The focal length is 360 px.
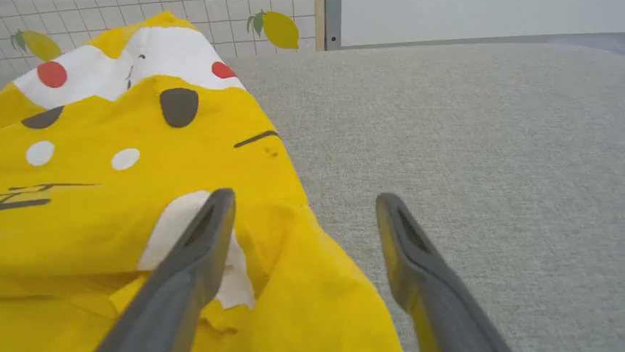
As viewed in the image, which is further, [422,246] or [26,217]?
[26,217]

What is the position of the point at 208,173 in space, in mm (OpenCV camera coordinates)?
(-59, -1, 199)

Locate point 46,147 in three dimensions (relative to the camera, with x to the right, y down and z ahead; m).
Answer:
(-0.178, -0.019, 0.225)

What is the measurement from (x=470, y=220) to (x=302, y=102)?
0.144 metres

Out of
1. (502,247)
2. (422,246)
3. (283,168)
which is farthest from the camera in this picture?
(283,168)

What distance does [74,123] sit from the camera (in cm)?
24.3

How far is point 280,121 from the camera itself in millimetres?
248

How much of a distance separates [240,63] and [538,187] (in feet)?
0.846

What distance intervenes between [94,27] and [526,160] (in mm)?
908

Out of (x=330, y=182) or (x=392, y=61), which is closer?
(x=330, y=182)

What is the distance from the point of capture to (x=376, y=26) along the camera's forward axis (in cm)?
97.9

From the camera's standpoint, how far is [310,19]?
793mm

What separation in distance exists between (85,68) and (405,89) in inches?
10.32

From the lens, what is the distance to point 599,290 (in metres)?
0.161

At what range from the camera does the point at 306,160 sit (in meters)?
0.215

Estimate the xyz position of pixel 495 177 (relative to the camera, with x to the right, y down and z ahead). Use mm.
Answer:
(104, 1, 209)

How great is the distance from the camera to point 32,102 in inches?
9.78

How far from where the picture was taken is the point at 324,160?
0.705ft

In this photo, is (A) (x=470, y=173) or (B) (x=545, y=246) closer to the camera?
(B) (x=545, y=246)

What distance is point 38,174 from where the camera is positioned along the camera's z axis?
0.207 meters

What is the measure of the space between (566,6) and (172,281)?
1234 mm

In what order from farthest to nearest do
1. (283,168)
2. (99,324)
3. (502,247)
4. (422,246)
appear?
(283,168) > (502,247) > (99,324) > (422,246)

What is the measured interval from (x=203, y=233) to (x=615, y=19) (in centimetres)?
132.4
